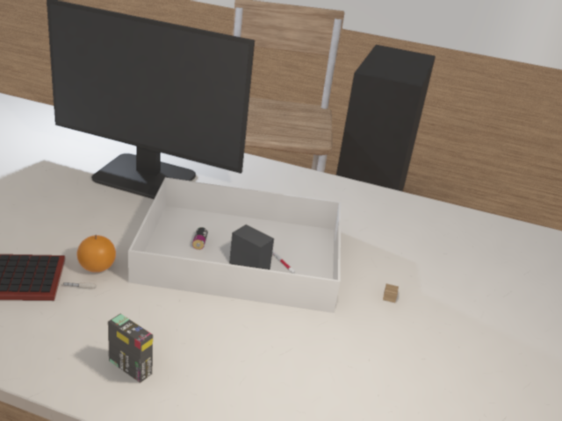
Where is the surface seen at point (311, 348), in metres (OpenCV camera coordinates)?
(0.053, 0.245, 1.172)

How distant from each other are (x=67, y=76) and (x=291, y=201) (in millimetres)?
617

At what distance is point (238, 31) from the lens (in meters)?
2.56

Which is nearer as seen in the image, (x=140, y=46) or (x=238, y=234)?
(x=238, y=234)

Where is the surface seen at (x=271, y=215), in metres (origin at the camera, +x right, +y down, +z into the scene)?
(-0.021, 0.011, 1.511)

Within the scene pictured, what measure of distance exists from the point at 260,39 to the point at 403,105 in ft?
2.01

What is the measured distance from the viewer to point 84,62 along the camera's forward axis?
1527mm

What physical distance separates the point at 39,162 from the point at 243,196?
550 mm

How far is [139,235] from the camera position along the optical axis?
128.6 centimetres

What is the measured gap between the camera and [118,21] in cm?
144.8

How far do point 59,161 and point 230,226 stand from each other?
507 millimetres

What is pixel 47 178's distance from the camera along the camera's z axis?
1.57 m

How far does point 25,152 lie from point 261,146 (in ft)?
3.01

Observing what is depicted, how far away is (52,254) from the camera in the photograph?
4.319ft

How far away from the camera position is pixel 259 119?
8.295ft

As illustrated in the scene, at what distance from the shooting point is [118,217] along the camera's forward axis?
4.803ft

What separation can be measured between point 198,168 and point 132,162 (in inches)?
6.63

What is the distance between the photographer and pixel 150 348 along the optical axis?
1038 mm

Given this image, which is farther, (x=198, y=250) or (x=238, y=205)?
(x=238, y=205)

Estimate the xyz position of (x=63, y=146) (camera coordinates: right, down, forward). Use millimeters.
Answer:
(-575, -168, 1724)
